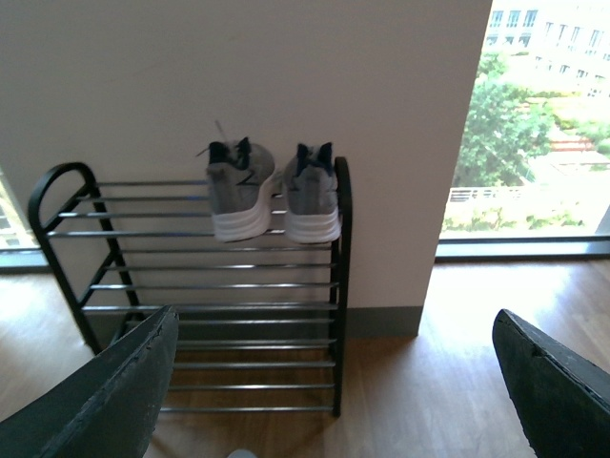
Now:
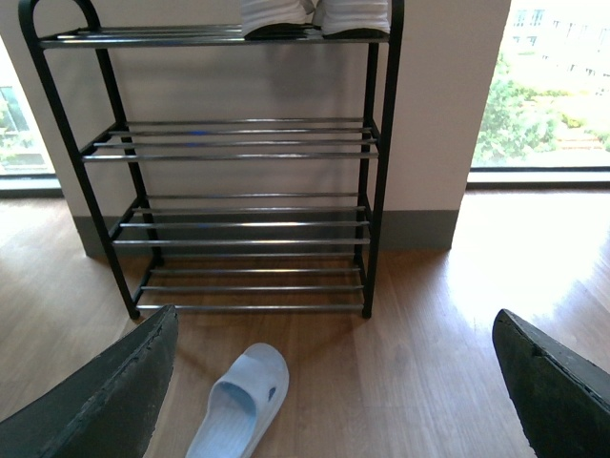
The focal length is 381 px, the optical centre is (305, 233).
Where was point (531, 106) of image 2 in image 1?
[525, 108]
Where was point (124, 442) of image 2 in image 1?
on the gripper
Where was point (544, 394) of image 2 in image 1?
on the gripper
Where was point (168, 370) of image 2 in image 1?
on the gripper
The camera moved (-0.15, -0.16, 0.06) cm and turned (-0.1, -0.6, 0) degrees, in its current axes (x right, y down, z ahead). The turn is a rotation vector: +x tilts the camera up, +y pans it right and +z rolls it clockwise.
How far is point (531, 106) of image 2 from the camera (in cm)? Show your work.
In image 1: (525, 108)
Lens distortion: small
With the camera's turn undone = (525, 108) rotated by (0.1, 0.6, 0) degrees = (530, 106)
Disparity in x = 530 - 531 = -1 px, too small to triangulate
Depth by eye: about 110.9 cm
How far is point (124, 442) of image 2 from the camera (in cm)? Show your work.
In image 1: it moves with the camera, so can't triangulate
Depth by eye: about 7.4 cm
